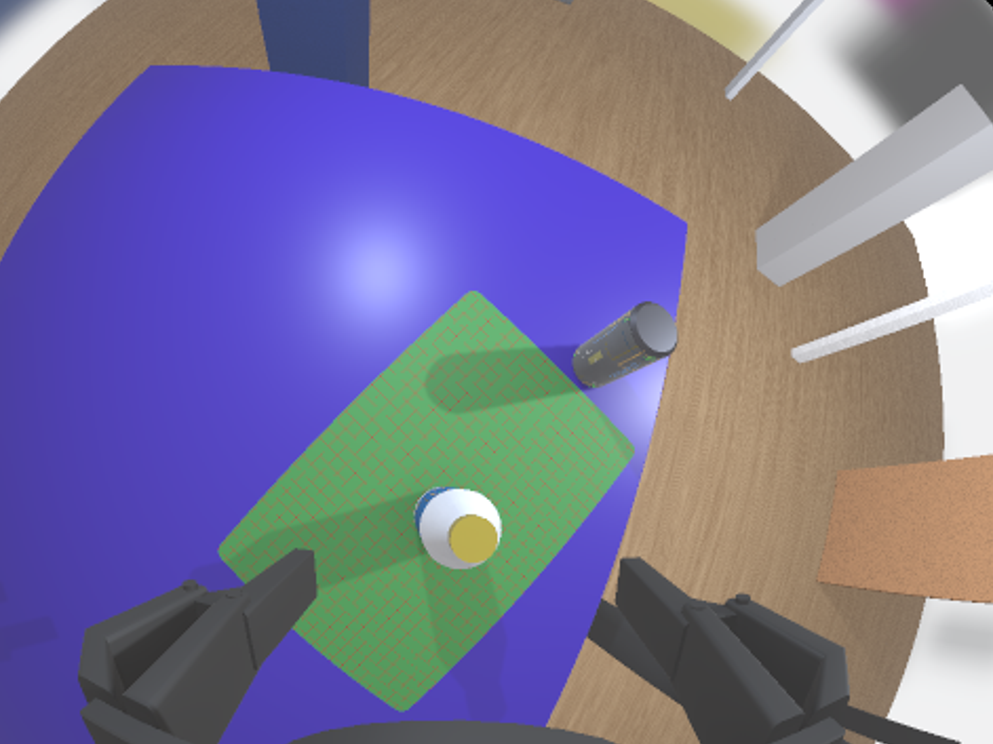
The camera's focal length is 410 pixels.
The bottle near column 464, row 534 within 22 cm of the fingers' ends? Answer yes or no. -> Yes.
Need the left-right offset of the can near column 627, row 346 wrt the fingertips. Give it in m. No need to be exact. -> Right by 0.14 m.
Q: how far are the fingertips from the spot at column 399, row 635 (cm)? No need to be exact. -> 31 cm.
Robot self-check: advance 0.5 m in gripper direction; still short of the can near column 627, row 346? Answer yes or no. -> No.
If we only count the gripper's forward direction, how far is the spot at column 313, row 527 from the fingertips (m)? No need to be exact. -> 0.25 m.
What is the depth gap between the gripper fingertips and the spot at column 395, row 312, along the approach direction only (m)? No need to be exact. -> 0.30 m.
